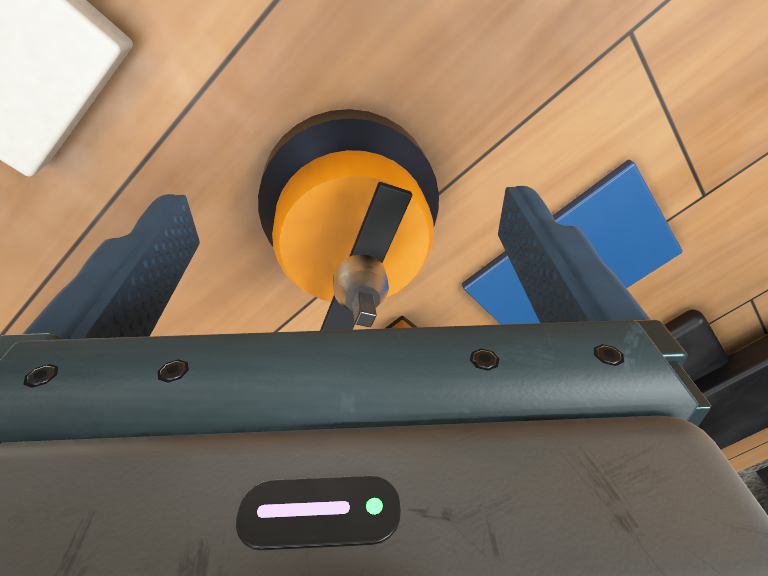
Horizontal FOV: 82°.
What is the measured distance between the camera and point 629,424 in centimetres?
6.3

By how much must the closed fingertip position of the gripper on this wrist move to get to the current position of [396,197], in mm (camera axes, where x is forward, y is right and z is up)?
(32, 18, 13)

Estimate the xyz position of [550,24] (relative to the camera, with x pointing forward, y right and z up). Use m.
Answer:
(0.240, 0.090, 0.142)

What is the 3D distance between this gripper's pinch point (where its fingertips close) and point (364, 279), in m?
0.04

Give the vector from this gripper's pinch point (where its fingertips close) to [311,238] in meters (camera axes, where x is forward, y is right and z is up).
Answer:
(0.071, -0.025, -0.001)

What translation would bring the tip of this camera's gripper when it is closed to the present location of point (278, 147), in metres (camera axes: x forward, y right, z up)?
(0.087, -0.046, 0.052)

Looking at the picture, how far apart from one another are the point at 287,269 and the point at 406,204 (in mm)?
82

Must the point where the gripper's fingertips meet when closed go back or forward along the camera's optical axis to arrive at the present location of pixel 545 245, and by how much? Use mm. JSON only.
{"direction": "back", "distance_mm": 36}

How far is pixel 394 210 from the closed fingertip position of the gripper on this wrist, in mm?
40

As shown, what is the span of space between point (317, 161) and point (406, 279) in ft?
0.27

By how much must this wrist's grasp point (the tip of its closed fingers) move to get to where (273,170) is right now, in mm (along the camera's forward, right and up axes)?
(86, -49, 39)

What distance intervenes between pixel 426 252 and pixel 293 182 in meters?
0.08

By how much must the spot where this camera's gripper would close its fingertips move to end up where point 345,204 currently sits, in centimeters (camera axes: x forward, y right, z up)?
(6.1, -0.7, 1.5)

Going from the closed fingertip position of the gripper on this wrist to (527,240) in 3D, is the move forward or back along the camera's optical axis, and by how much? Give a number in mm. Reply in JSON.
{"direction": "back", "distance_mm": 26}

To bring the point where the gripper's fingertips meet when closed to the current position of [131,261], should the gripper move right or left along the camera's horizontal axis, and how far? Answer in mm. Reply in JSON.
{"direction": "left", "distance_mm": 56}

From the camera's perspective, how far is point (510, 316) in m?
0.36

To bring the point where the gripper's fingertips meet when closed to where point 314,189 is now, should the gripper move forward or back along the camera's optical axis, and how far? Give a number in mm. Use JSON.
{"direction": "forward", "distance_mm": 55}

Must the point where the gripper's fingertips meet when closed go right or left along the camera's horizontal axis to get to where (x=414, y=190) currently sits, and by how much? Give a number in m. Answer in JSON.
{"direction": "right", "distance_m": 0.028}

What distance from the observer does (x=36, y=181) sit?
0.840 ft

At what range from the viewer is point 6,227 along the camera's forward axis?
0.886ft
